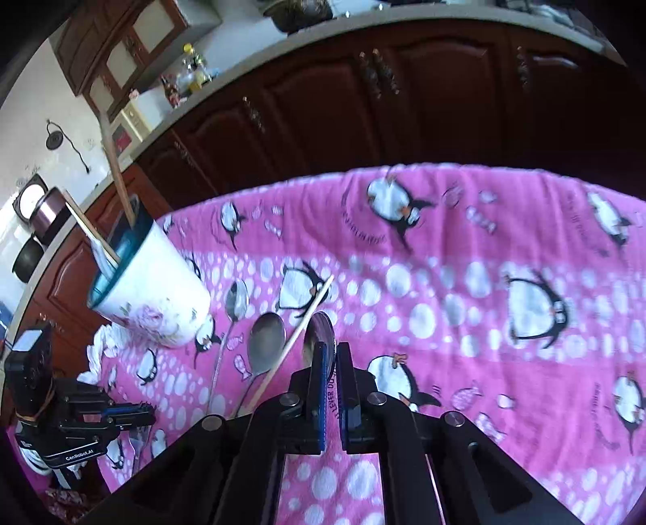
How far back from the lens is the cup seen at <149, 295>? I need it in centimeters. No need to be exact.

19

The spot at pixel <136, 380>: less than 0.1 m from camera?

No.

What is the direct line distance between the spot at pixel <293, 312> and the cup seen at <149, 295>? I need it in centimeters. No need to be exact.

14

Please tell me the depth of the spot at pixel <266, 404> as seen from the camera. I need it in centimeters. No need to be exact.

8

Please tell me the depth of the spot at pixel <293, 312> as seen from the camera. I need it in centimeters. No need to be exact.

21

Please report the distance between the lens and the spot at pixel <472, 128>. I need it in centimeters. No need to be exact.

52

